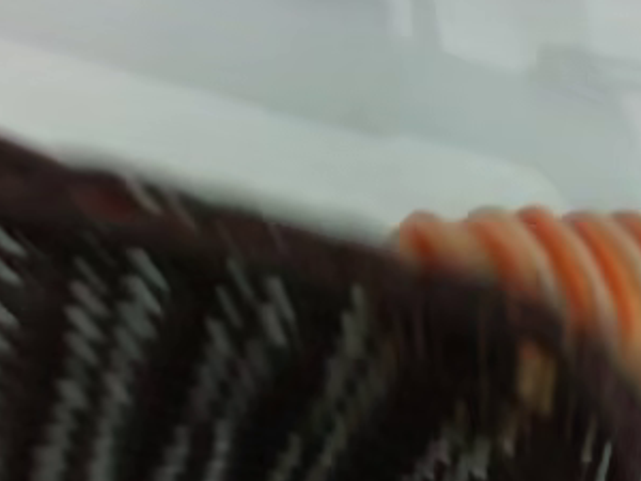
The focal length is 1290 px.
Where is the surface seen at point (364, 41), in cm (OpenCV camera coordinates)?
(1.7, -7.5, 49.9)

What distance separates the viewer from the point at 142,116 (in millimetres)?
426

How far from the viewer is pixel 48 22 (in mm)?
451

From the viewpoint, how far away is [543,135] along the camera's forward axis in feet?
1.674

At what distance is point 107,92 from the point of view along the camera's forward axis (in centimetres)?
42.8

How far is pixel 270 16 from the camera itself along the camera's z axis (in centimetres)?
48.7

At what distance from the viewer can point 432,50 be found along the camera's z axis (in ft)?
1.686

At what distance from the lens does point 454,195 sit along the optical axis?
0.463m

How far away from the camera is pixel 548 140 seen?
51.0 centimetres

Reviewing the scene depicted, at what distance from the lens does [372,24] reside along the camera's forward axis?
510mm
